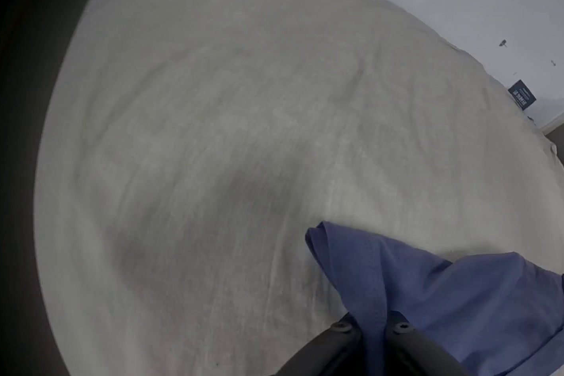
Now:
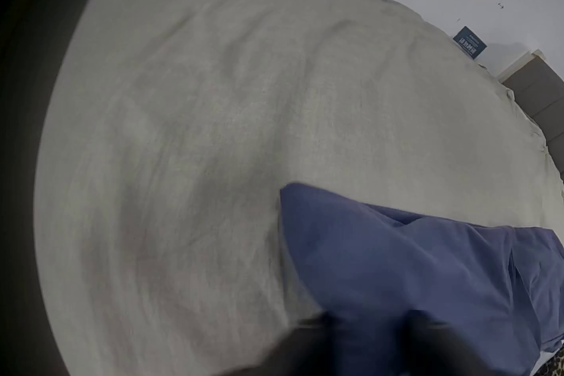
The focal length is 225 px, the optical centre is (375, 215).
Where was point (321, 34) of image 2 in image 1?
[451, 109]
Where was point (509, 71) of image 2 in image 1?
[553, 124]
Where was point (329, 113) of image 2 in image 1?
[475, 188]
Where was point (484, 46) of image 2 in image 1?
[534, 99]
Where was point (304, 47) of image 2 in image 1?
[448, 124]
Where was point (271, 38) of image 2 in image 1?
[429, 111]
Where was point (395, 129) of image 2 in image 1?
[501, 200]
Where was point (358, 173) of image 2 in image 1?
[492, 233]
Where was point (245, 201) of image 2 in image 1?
[455, 248]
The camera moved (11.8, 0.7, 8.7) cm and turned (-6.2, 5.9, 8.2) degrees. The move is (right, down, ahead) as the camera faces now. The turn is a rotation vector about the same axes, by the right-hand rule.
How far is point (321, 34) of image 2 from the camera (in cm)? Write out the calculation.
Match in image 1: (451, 109)
Lens distortion: too large to triangulate
Depth by eye: about 19.7 cm
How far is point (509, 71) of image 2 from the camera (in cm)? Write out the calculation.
Match in image 1: (553, 124)
Lens distortion: too large to triangulate
Depth by eye: about 92.8 cm
